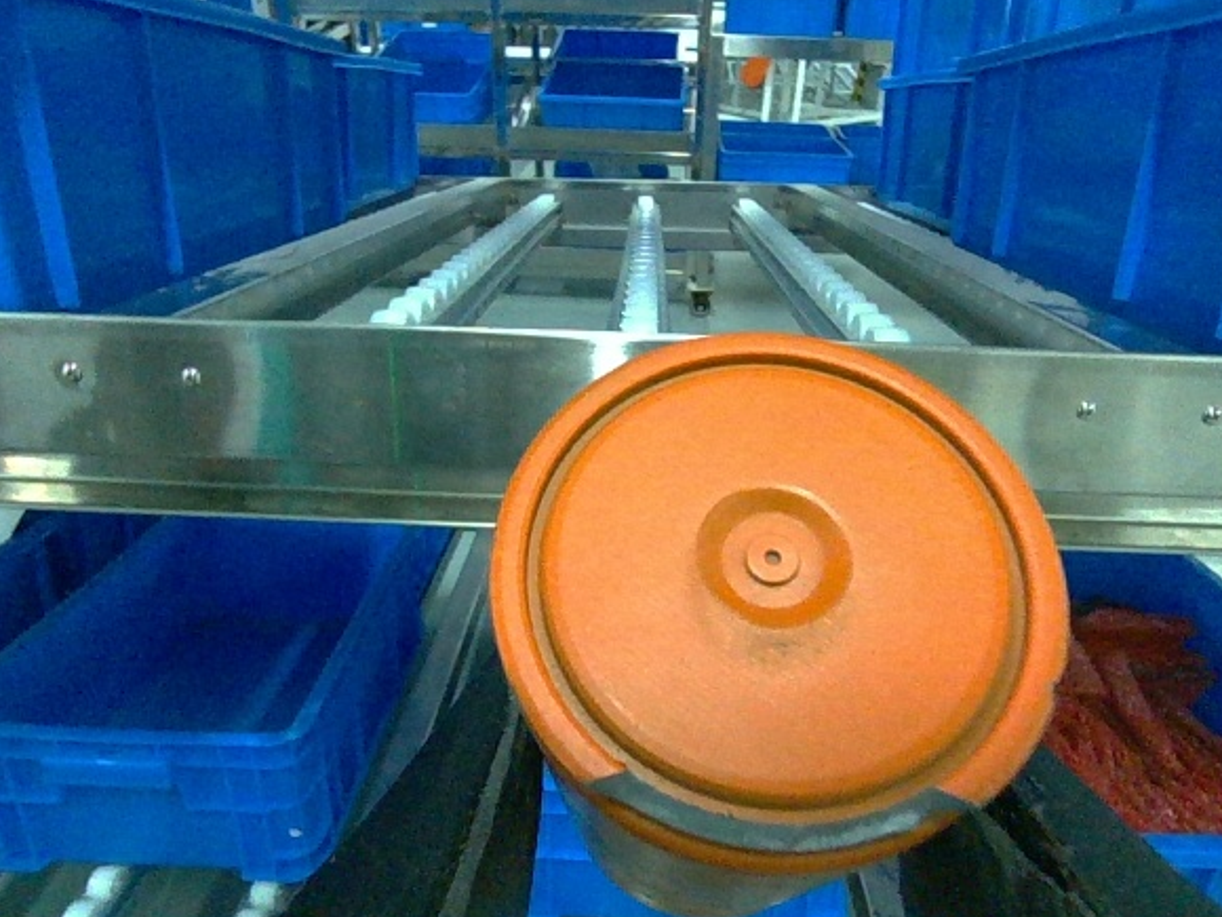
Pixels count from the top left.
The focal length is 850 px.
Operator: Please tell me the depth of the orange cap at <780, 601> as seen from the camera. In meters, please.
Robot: 0.07 m
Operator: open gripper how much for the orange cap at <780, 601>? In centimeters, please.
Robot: 4 cm
